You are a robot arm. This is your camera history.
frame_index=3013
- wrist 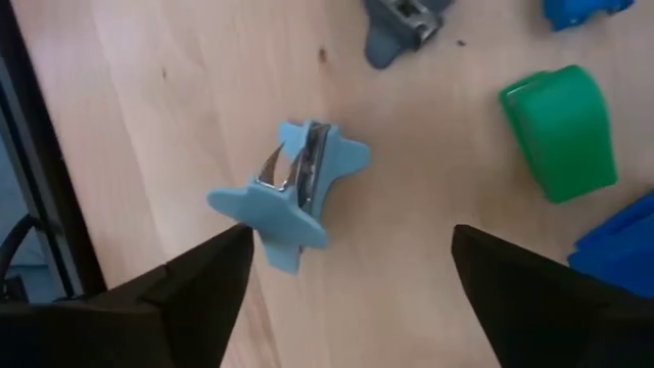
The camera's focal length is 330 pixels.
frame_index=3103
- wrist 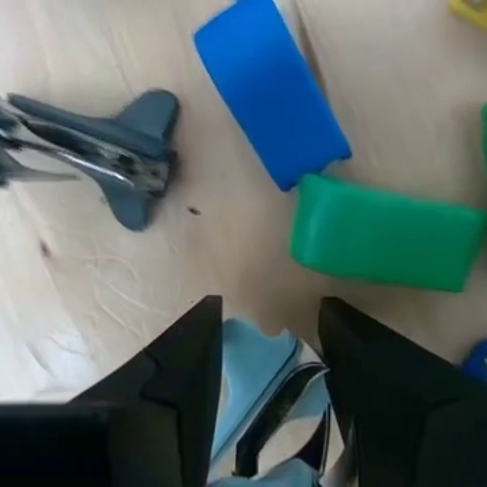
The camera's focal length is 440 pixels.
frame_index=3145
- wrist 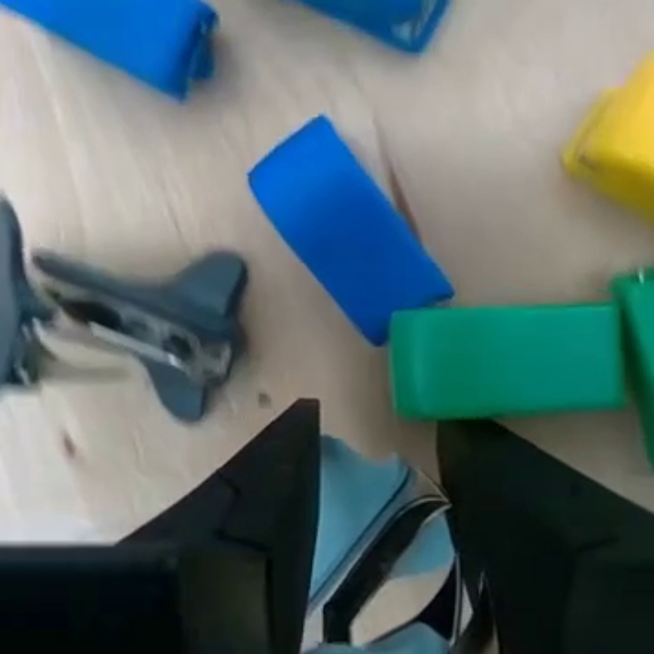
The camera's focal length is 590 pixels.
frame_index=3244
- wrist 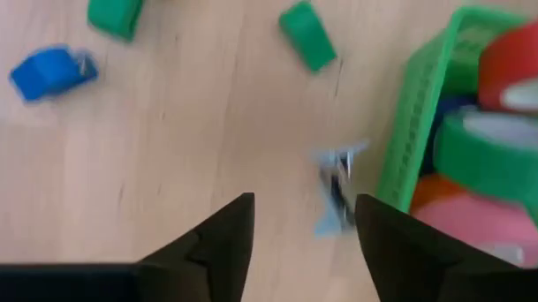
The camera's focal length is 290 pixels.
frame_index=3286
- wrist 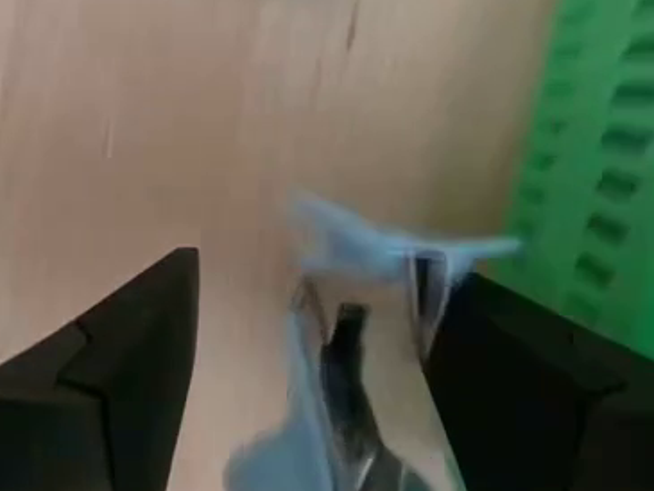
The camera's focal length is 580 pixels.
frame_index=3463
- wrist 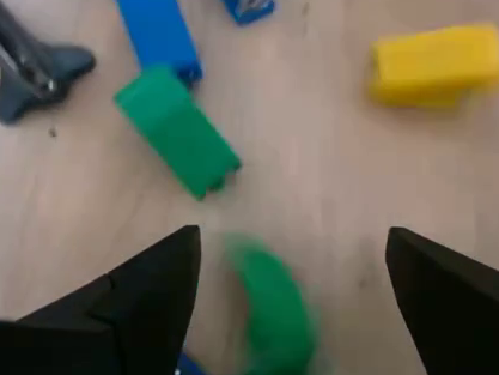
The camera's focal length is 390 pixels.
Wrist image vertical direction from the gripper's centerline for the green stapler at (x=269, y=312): down
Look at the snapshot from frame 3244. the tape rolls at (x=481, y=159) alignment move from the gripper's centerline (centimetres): right by 8 and up by 1
